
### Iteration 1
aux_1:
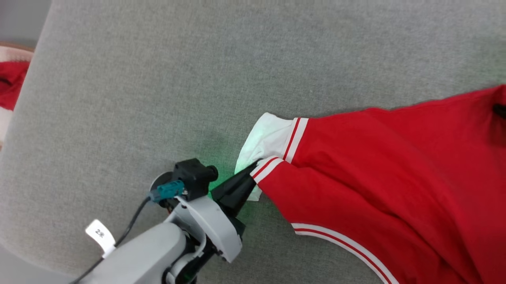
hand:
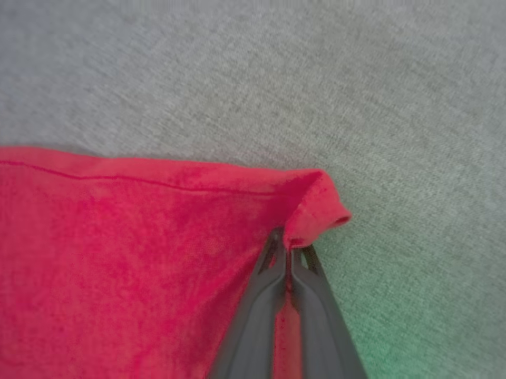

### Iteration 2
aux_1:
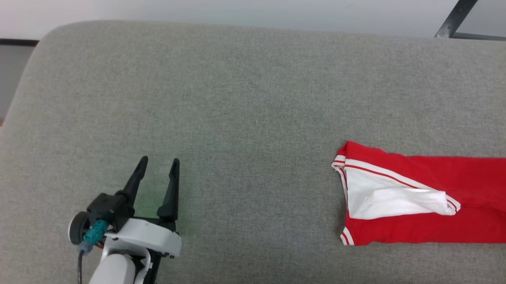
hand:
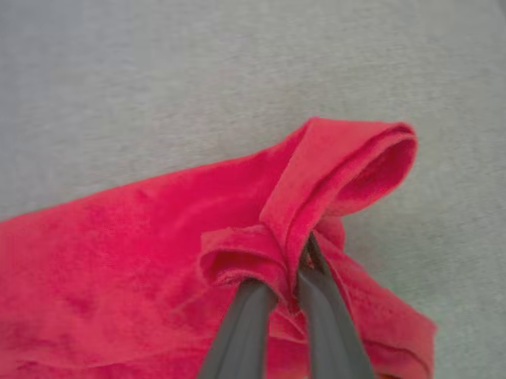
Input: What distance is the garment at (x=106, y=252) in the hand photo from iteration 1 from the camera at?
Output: 100mm from the camera.
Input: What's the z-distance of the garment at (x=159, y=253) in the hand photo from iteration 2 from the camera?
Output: The depth is 157mm.
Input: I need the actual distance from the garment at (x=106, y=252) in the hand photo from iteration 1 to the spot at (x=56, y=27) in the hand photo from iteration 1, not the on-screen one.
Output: 95mm
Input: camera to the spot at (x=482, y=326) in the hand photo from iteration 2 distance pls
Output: Estimated at 142mm.
